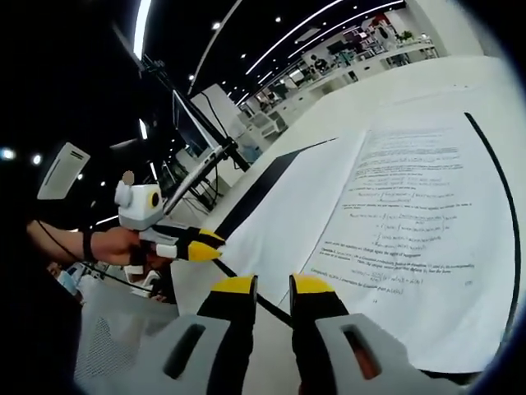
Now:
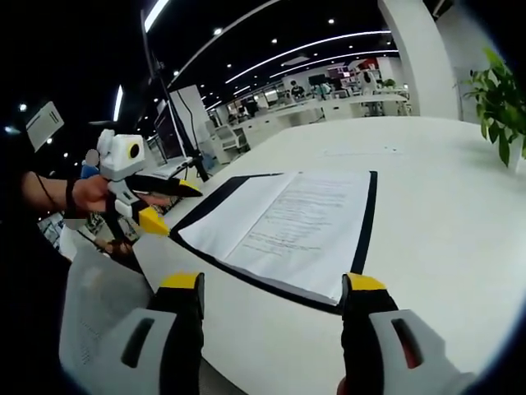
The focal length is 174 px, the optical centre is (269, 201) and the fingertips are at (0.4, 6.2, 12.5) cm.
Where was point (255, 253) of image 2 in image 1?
[345, 289]
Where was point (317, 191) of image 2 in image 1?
[412, 147]
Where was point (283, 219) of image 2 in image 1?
[378, 206]
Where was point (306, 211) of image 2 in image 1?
[413, 183]
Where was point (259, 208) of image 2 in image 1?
[329, 191]
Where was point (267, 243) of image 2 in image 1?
[363, 265]
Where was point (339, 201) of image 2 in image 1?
[454, 158]
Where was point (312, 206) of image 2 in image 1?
[418, 172]
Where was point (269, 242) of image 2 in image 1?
[367, 261]
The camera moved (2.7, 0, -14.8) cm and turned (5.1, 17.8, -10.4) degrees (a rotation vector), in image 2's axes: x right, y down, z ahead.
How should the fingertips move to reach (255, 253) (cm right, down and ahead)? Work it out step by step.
Match in image 1: (345, 289)
Lens distortion: too large to triangulate
Estimated depth ≈ 25.7 cm
Right of the camera ≈ -2.2 cm
Down from the camera ≈ 8.0 cm
From the fingertips = (right, down, depth) − fingertips = (-2.2, 8.0, 25.7) − (0.4, 6.2, 12.5) = (-2.6, 1.8, 13.2) cm
Is that point where the fingertips would close? no
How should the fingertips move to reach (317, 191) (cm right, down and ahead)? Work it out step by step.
Match in image 1: (412, 147)
Lens distortion: too large to triangulate
Estimated depth ≈ 34.3 cm
Right of the camera ≈ 9.7 cm
Down from the camera ≈ -2.0 cm
From the fingertips = (right, down, depth) − fingertips = (9.7, -2.0, 34.3) − (0.4, 6.2, 12.5) = (9.3, -8.2, 21.8) cm
Is that point where the fingertips would close? no
